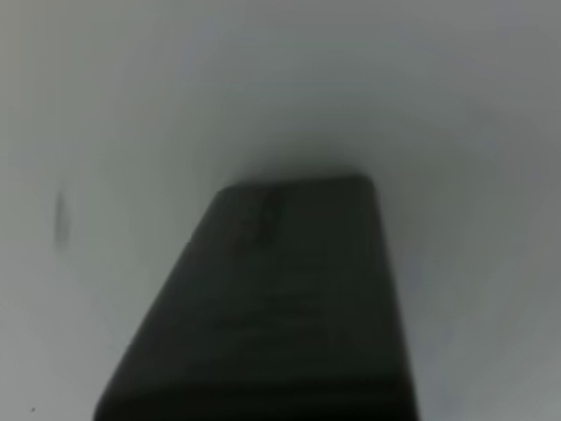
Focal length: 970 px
**If I drew a straight line from pixel column 56, row 287 to the bottle @ column 268, row 375, how long would it be?**
about 10.9 cm

**I wonder if pixel column 82, row 107 is further away from the camera than the bottle @ column 268, row 375.**
yes

**What's the camera's distance to pixel column 93, row 136?**
about 18.6 cm

**Depth reading at pixel column 418, row 134?**
about 18.3 cm

**what depth is pixel column 56, row 287 at**
about 19.3 cm

**Based on this photo, what's the distance between pixel column 480, row 2 and pixel column 418, row 134?**
about 2.7 cm

**need distance pixel column 93, row 136 to pixel column 82, row 107**
about 0.6 cm

